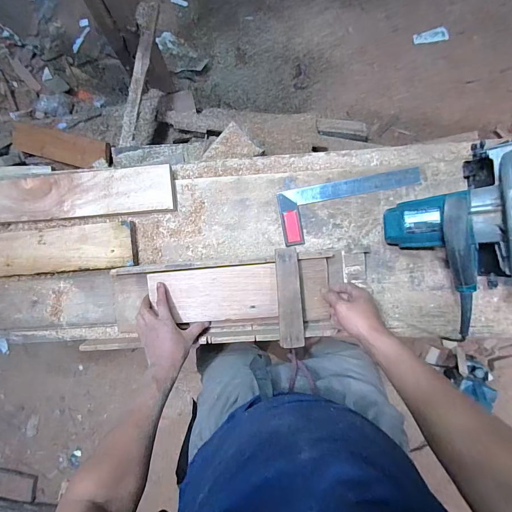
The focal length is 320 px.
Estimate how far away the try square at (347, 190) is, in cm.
69.9
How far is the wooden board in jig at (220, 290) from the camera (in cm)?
65.2
